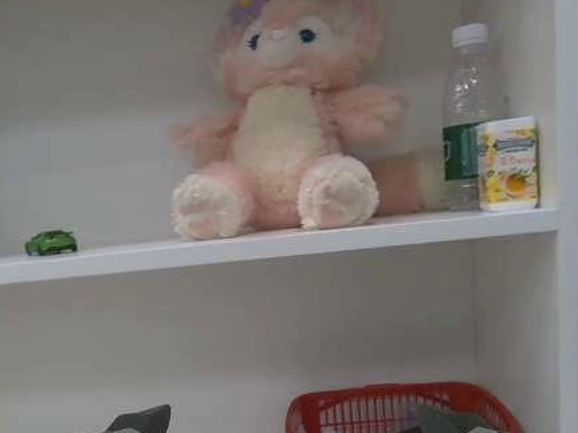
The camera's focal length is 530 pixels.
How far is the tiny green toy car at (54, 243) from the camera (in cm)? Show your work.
Actual size: about 5.6 cm
Edge pixels: (26, 243), (77, 243)
Size in pixels = 77 - 26 = 51 px
Distance from the camera = focal length * actual size / size in pixels = 530 * 5.6 / 51 = 58.2 cm
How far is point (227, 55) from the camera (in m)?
0.583
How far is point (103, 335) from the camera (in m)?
0.730
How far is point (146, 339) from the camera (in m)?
0.726
